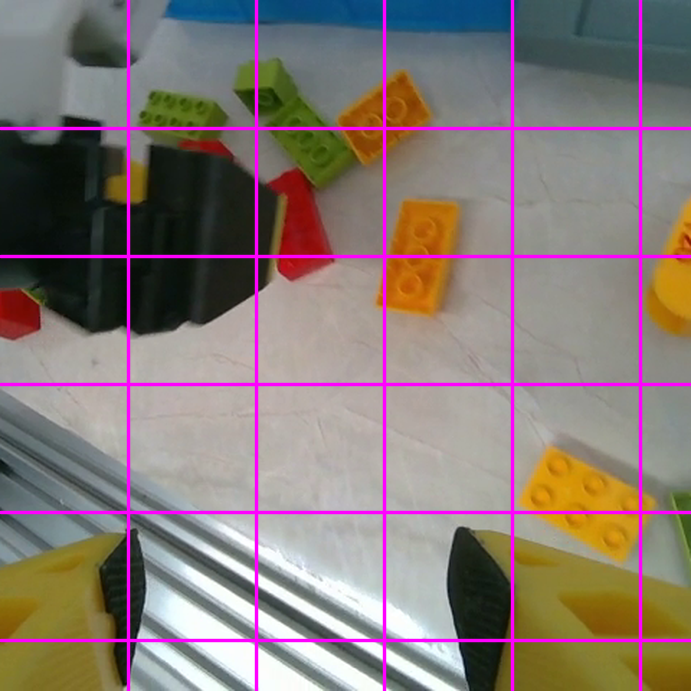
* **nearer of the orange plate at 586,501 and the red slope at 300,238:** The orange plate.
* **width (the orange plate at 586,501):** 1.2 inches.
